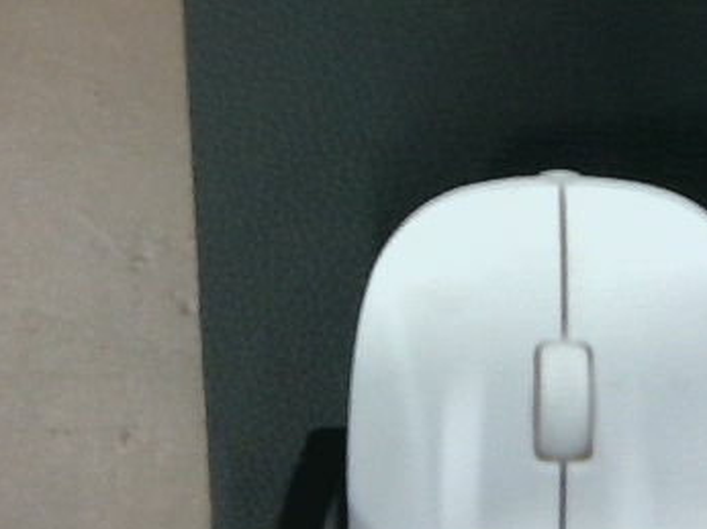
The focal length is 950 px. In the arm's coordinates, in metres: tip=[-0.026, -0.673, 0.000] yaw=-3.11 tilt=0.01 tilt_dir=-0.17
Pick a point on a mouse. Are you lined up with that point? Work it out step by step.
Mouse: pixel (562, 395)
Where the gripper would land: (544, 470)
Gap right in the image ≈ 0.001 m
Gap up in the image ≈ 0.025 m
Image right, in the arm's axes = (cos(yaw), sin(yaw)) = (cos(-3.11), sin(-3.11)) = (-1.000, -0.032)
Image up, in the arm's axes = (-sin(yaw), cos(yaw)) = (0.032, -1.000)
Move = gap right × image right + gap up × image up = 0.001 × (-1.000, -0.032) + 0.025 × (0.032, -1.000) = (0.000, -0.025) m
Target = tip + move = (-0.026, -0.673) + (0.000, -0.025) = (-0.026, -0.698) m
Distance to move = √(0.000² + (-0.025)²) = 0.025 m
Lined up (within 0.02 m)? 0.025 ≥ 0.02, so no
